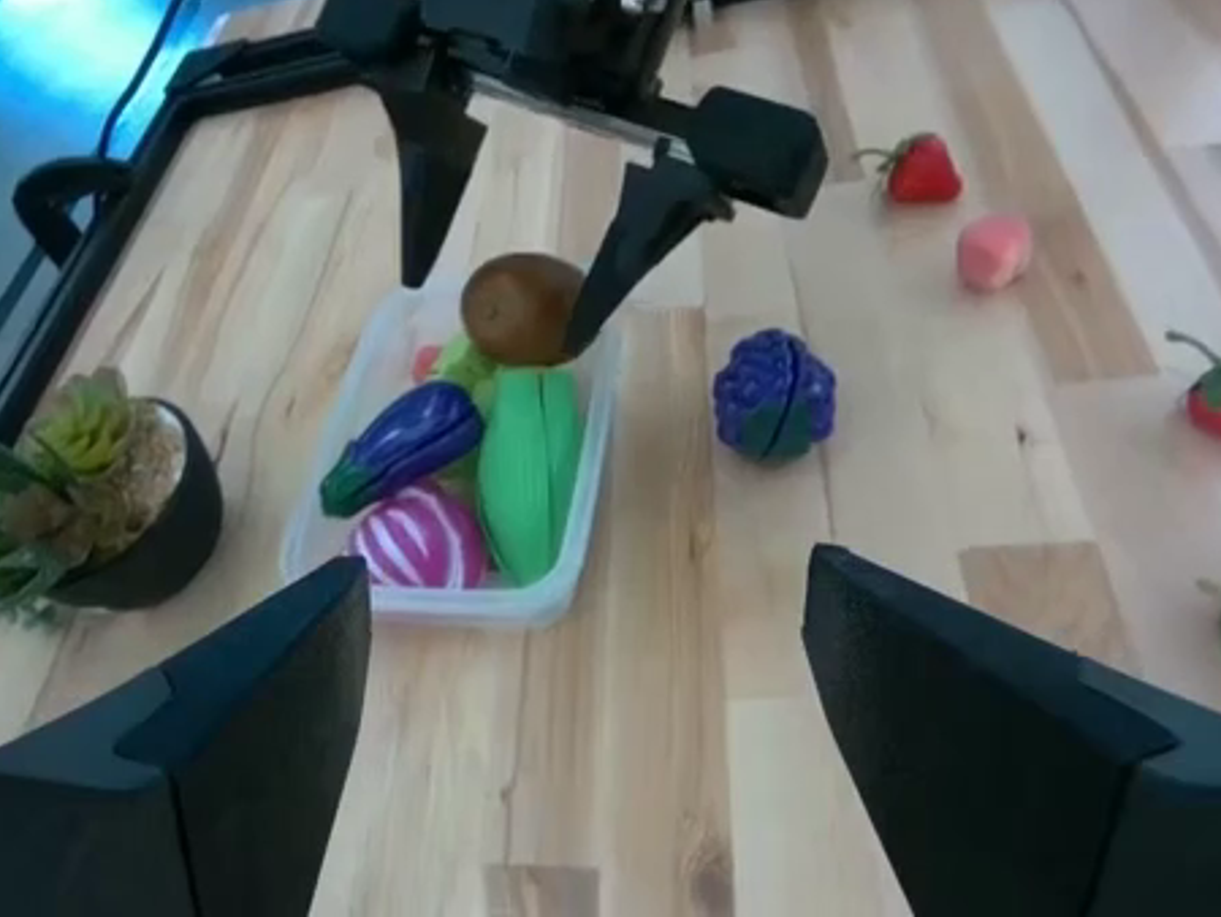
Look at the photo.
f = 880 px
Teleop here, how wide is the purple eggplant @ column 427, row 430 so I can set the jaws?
about 2.9 cm
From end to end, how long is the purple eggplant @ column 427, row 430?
about 6.8 cm
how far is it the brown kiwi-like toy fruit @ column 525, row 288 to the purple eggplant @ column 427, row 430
about 8.0 cm
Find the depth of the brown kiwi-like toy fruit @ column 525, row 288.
about 38.0 cm
